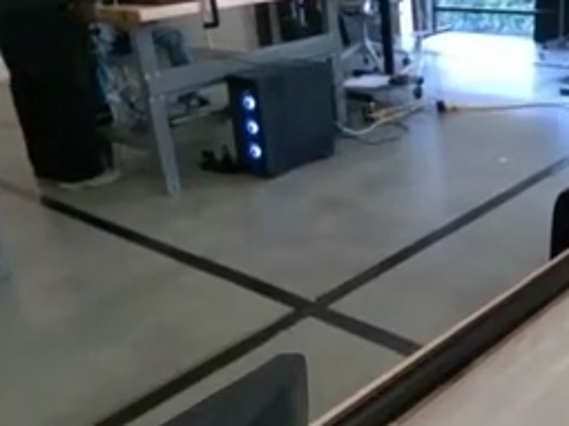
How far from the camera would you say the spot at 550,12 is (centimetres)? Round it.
roughly 449 centimetres

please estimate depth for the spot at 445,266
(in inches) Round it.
roughly 98 inches

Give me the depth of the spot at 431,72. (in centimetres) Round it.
roughly 494 centimetres

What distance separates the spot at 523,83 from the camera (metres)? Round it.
roughly 4.48 metres

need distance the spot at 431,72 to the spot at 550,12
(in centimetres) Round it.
roughly 88 centimetres

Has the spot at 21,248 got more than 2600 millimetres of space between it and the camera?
yes

